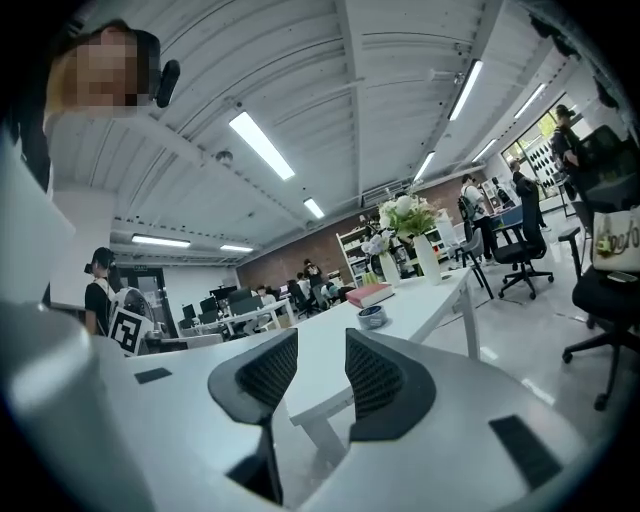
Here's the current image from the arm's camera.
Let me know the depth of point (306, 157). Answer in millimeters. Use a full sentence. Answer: The range from the camera to point (306, 157) is 2311mm.
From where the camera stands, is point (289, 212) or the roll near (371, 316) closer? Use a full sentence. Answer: Checking point (289, 212) against the roll near (371, 316), the one with less depth is the roll near (371, 316).
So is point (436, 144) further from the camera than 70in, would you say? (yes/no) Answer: yes
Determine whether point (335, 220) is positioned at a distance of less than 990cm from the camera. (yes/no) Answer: yes
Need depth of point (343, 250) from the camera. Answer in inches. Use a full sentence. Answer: Point (343, 250) lies at roughly 174.8in from the camera.
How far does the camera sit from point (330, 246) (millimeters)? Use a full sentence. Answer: Point (330, 246) lies at roughly 4551mm from the camera.
